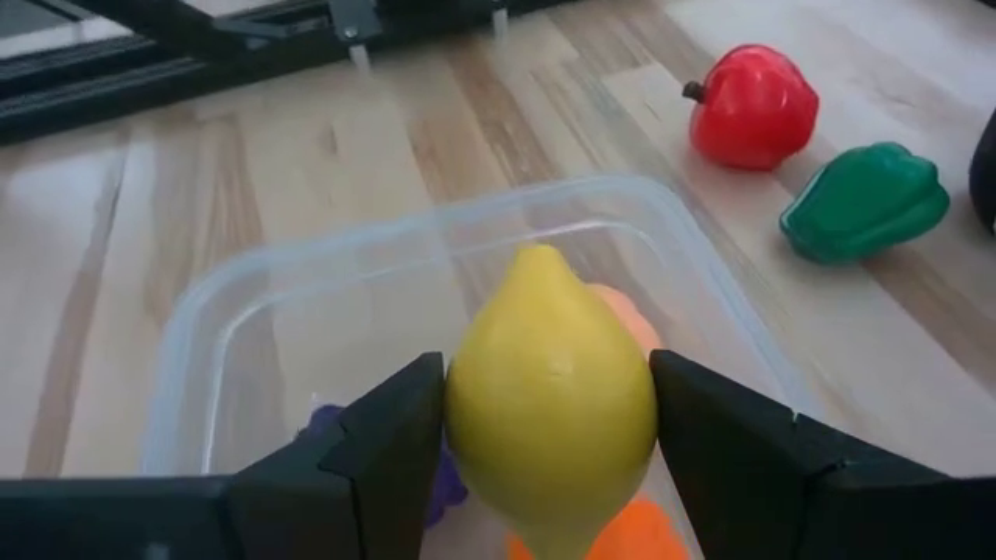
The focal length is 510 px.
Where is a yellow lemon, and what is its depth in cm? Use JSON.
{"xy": [548, 408], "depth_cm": 8.6}
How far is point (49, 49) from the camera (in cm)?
38.8
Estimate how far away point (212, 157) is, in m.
0.319
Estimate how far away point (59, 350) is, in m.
0.238
